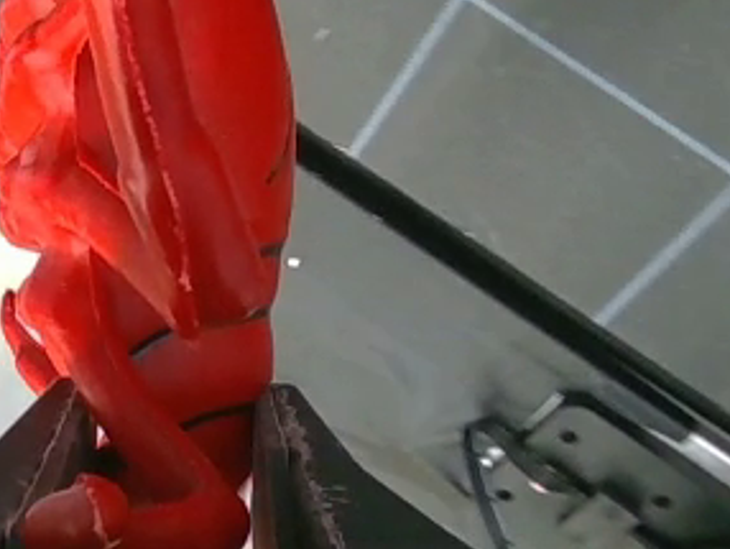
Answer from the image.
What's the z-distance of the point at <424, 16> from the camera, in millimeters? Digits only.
332
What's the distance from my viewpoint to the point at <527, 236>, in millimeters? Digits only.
361
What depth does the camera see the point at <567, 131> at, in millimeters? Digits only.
339
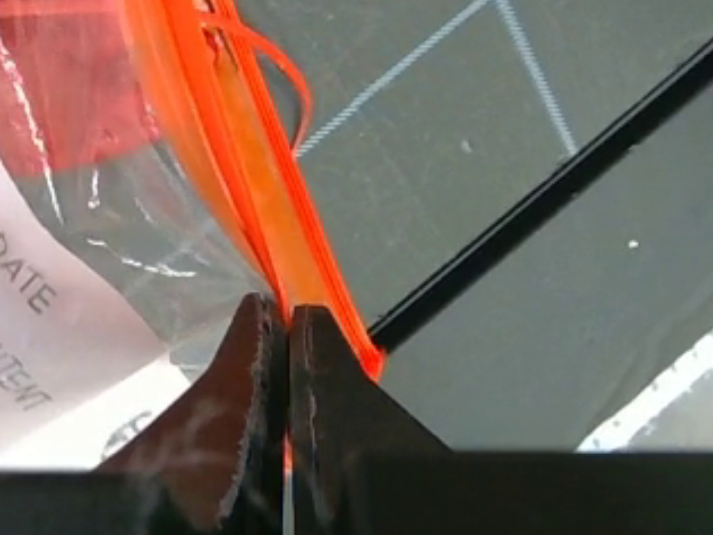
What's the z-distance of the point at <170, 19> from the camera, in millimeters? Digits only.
137
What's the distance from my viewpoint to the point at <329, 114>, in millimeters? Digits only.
255
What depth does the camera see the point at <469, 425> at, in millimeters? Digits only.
342
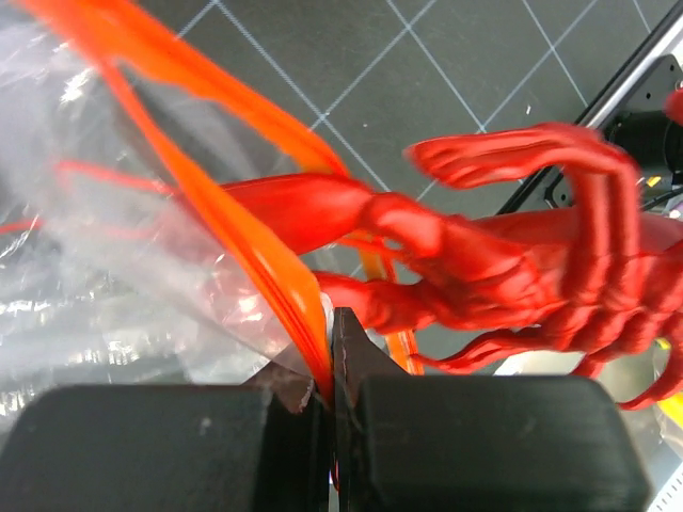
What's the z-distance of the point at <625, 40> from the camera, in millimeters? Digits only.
414
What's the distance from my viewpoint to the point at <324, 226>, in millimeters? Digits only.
144
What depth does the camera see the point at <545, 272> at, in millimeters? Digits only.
140
